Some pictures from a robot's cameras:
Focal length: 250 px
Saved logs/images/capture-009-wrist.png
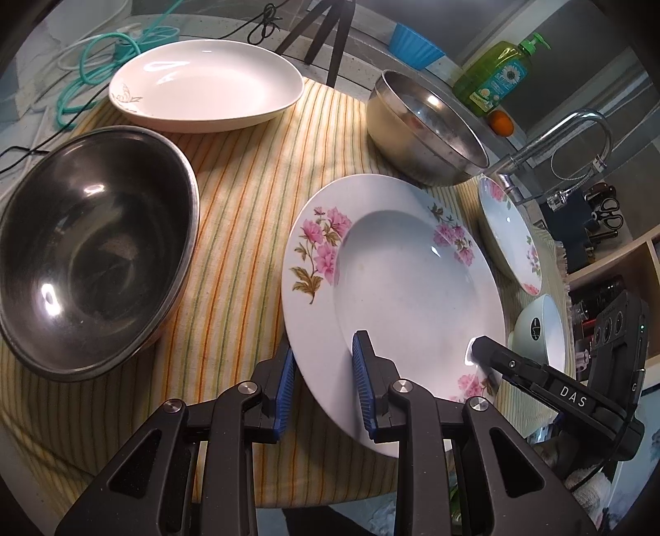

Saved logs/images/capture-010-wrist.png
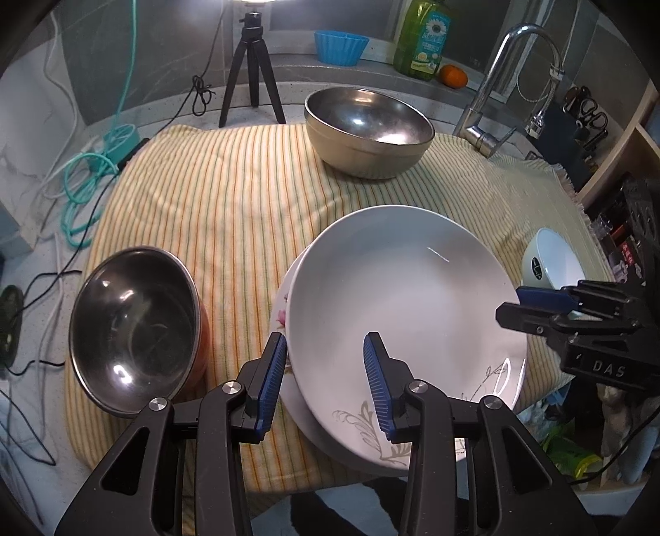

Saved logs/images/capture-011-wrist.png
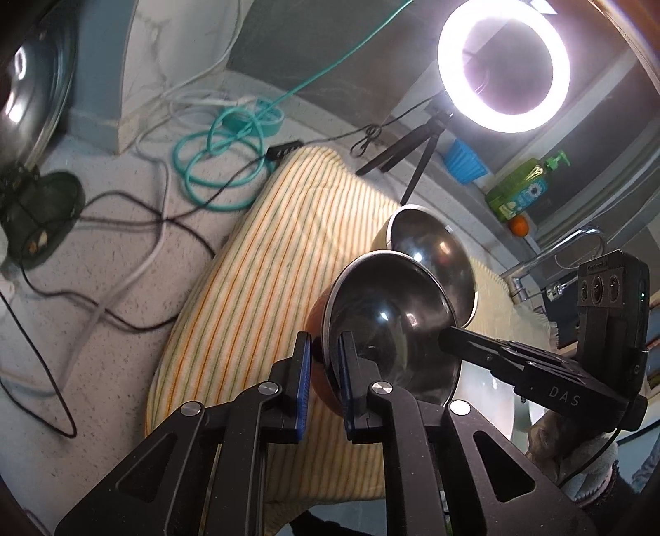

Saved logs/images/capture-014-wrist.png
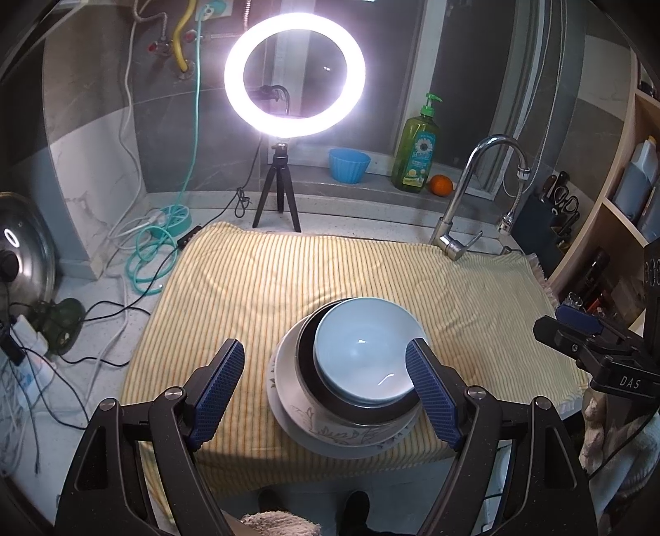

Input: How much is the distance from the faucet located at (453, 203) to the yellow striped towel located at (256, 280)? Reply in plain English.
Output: It comes to 43.7 cm.
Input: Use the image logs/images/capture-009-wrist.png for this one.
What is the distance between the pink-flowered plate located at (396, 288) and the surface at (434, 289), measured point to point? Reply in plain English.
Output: It comes to 3.9 cm.
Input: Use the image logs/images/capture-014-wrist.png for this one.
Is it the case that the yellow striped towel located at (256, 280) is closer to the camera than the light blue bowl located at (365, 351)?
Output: no
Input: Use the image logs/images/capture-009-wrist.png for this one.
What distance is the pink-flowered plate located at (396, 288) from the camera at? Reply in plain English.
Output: Close to 17.1 cm.
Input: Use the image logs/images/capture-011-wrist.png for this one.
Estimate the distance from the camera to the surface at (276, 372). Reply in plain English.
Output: Depth: 9.0 cm.
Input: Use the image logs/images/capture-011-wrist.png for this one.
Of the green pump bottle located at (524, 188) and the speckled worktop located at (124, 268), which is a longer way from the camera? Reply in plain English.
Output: The green pump bottle lies farther out.
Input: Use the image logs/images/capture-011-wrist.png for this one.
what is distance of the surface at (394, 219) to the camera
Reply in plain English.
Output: Estimated at 24.6 cm.
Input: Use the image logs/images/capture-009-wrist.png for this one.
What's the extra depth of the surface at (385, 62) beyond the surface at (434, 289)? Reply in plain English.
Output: That's about 14.9 cm.
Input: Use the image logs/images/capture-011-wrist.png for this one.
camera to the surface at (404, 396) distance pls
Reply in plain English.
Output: 7.4 cm from the camera.
